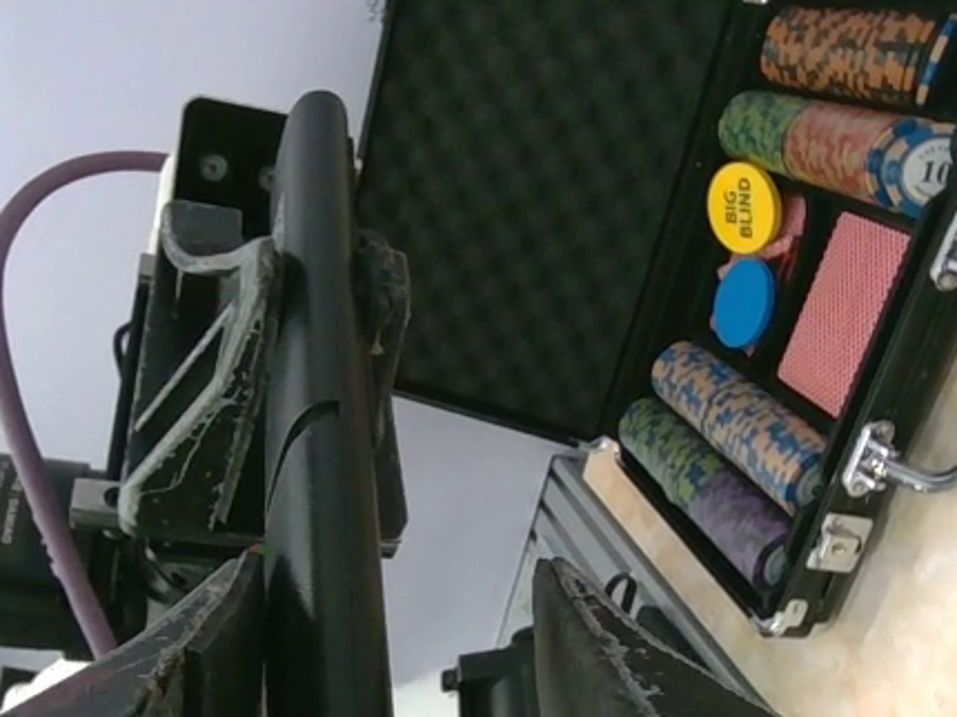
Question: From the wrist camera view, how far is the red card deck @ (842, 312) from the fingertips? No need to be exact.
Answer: 38 centimeters.

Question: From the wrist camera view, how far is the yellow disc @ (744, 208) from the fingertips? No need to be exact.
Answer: 45 centimeters.

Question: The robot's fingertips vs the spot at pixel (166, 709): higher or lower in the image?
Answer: Higher.

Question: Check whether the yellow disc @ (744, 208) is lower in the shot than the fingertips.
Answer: No.

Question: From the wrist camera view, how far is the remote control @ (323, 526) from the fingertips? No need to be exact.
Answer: 2 centimeters.

